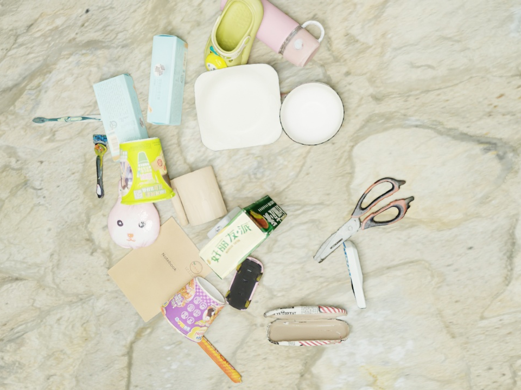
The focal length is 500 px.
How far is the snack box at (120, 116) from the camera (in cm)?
105.5
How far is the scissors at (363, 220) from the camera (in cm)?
95.7
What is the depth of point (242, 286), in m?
1.01
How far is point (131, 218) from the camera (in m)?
1.05
